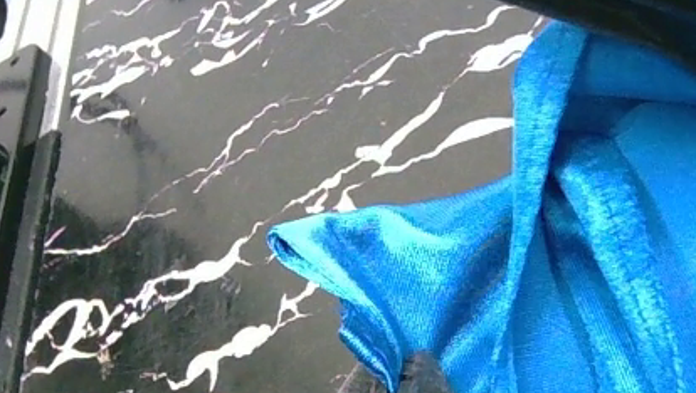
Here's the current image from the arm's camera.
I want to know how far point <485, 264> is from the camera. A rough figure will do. Roughly 15 cm from the viewpoint.
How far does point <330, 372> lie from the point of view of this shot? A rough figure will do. Roughly 18 cm from the viewpoint.
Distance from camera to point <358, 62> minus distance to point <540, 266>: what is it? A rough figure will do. Point <358, 62> is farther by 10 cm.
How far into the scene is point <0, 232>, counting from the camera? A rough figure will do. I'd say 31 cm.
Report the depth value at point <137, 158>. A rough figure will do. About 29 cm.
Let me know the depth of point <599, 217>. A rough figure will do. I'd estimate 14 cm.
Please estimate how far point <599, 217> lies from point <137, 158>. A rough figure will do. Looks like 20 cm.
